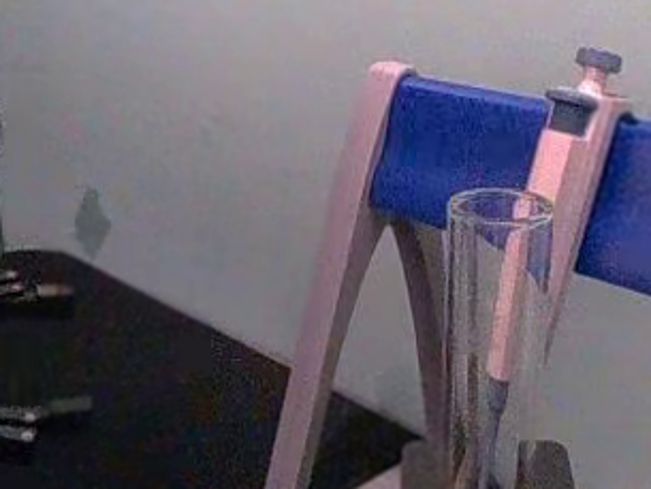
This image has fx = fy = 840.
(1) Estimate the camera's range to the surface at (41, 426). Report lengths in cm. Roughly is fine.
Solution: 40
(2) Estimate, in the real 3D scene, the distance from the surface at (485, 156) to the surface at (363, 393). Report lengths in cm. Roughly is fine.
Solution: 31
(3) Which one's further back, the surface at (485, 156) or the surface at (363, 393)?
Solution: surface at (363, 393)
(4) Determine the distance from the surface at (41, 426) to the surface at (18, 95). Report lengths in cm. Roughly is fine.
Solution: 65
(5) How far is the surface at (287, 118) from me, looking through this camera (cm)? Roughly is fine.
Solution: 65
